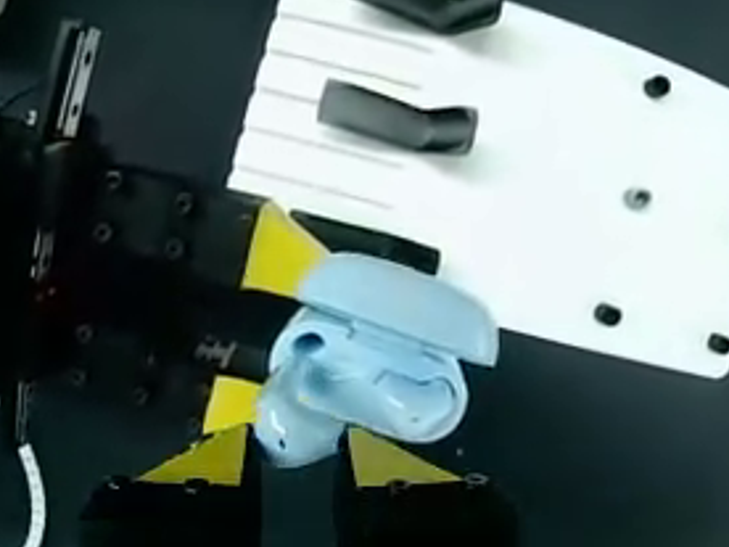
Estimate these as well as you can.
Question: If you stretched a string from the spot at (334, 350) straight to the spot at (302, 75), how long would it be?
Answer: About 0.171m, straight-line.

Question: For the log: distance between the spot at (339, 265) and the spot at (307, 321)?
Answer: About 0.018m apart.

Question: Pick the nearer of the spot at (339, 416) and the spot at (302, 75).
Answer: Pretty sure it's the spot at (339, 416).

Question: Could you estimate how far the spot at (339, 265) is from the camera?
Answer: It's roughly 0.122m from the lens.

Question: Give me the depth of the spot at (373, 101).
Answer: Its depth is about 0.235m.

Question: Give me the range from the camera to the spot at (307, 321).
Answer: Close to 0.133m.

